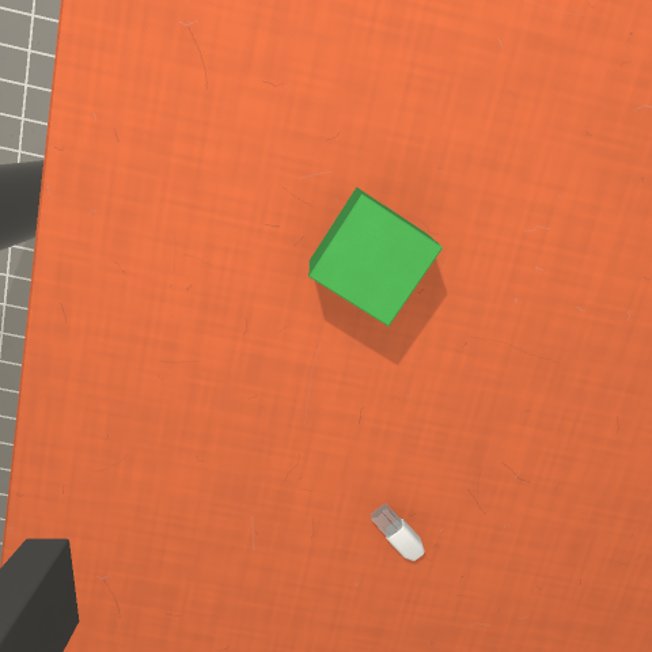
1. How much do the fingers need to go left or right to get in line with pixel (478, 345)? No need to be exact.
7 centimetres right
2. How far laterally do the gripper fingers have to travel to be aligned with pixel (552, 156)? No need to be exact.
10 centimetres right
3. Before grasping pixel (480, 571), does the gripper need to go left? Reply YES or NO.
NO
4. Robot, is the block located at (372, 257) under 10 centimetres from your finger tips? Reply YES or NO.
NO
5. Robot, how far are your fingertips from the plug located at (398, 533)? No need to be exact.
about 30 centimetres
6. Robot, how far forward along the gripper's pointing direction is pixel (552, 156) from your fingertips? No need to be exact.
about 27 centimetres
